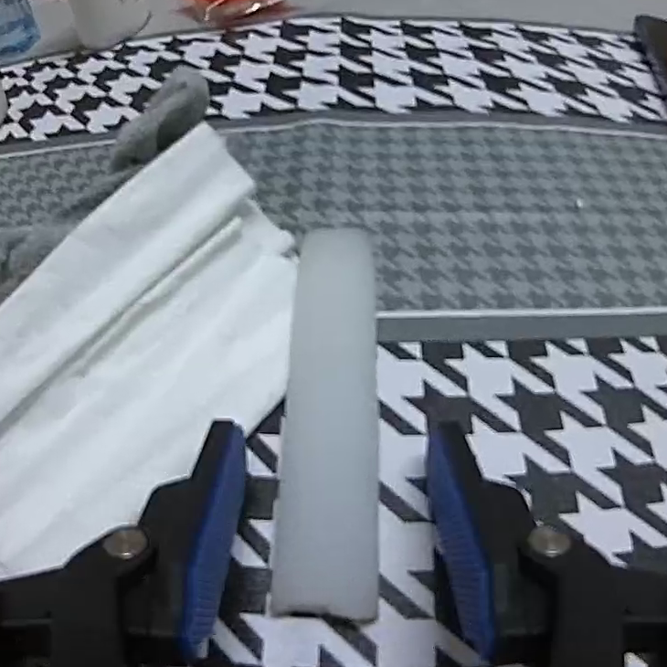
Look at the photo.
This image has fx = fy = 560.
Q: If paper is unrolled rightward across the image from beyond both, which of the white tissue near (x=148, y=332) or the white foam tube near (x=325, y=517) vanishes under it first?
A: The white tissue.
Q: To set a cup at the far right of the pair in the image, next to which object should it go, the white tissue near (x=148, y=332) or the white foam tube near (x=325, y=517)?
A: The white foam tube.
